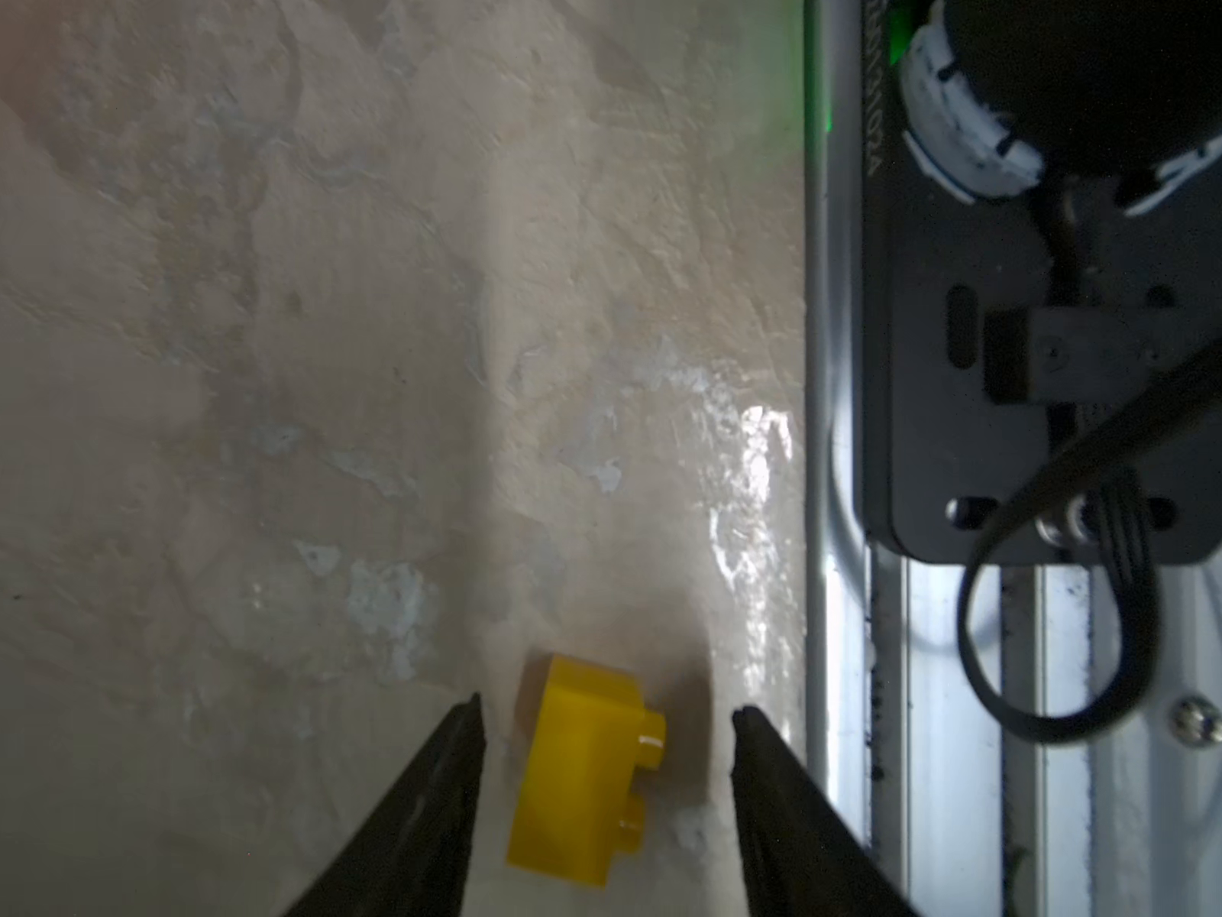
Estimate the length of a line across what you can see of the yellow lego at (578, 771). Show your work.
Actual size ≈ 1.9 cm
Endpoints: (528, 759), (630, 784)
Size in the image = √((630 − 528)² + (784 − 759)²) = 105 px
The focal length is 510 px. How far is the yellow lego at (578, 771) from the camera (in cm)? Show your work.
Distance = focal length × actual size ÷ size in the image = 510 × 1.9 ÷ 105 = 9.2 cm
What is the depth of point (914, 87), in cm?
9.3
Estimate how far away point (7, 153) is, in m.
0.107
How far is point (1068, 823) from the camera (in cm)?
10.8
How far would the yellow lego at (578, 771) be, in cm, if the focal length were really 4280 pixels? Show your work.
Distance = focal length × actual size ÷ size in the image = 4280 × 1.9 ÷ 105 = 77.4 cm
